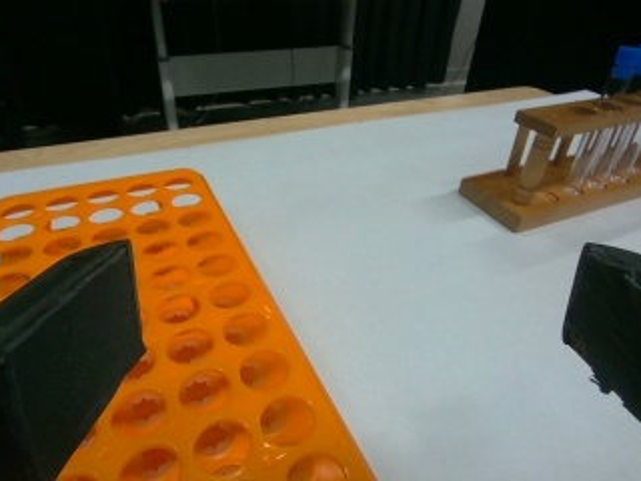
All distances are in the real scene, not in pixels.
Tell me the distance between the point at (367, 61) and the point at (309, 269). Use a full sentence. From the point at (367, 61) to the point at (309, 269) it is 237.0 centimeters.
How much distance separates the camera from the point at (471, 337)? Use a full sentence. The point at (471, 337) appears at a camera distance of 24.8 centimeters.
distance from camera to the point at (59, 361)? Use a full sentence. From where the picture was taken, the point at (59, 361) is about 6.3 centimeters away.
What's the range from the camera to the point at (367, 61)? Use a full sentence. The point at (367, 61) appears at a camera distance of 241.5 centimeters.
Is the camera more than 180 centimeters away from the point at (591, 63)? no
Say which is more distant from the camera: the point at (581, 191) or the point at (309, 269). Use a full sentence. Comparing how far the point at (581, 191) and the point at (309, 269) are from the camera, the farther is the point at (581, 191).
How far off is the point at (335, 41) from whoever took this picture? Use a full sentence. The depth of the point at (335, 41) is 226.6 centimeters.
So how far is the point at (591, 63) from the point at (335, 41)? Use a full sentence. distance from the point at (591, 63) to the point at (335, 41) is roughly 141.5 centimeters
